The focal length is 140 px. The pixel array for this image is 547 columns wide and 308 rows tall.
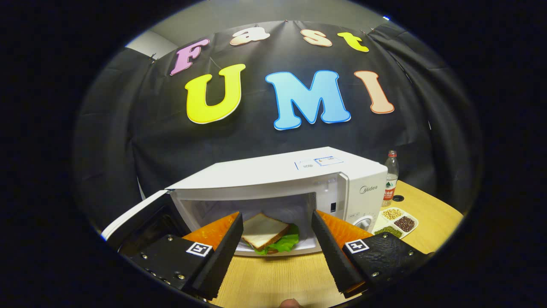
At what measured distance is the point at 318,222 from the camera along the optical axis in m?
0.12

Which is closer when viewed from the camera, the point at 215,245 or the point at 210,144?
the point at 215,245

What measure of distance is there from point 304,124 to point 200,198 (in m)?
0.45

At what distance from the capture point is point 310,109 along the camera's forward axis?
507mm

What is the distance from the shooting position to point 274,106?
1.683 feet

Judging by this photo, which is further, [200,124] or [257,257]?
[200,124]

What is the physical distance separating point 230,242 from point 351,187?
0.550 ft

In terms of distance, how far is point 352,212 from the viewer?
17.3 cm

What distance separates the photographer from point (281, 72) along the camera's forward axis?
0.50 meters

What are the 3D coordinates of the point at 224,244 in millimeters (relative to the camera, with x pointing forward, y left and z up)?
(79, 39, -76)

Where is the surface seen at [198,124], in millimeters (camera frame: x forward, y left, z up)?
(531, 341, 165)

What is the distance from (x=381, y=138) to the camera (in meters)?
0.49

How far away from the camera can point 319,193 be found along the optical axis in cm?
19.6

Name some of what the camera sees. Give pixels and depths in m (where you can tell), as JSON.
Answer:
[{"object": "open microwave oven", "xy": [299, 179], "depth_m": 0.192}, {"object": "sandwich", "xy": [267, 234], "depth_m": 0.253}, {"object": "pale wooden table", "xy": [277, 278]}]

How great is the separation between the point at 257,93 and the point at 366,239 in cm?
59.4

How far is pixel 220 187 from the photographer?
0.649 feet

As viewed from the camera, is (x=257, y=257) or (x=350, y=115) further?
(x=350, y=115)

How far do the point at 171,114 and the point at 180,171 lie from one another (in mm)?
342
